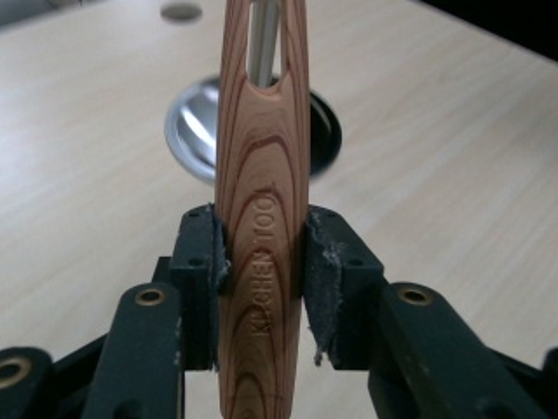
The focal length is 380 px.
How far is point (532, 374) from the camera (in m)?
0.061
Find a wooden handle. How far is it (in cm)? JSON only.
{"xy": [262, 114], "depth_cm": 8.9}
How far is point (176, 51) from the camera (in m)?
0.366
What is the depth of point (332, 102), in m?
0.339
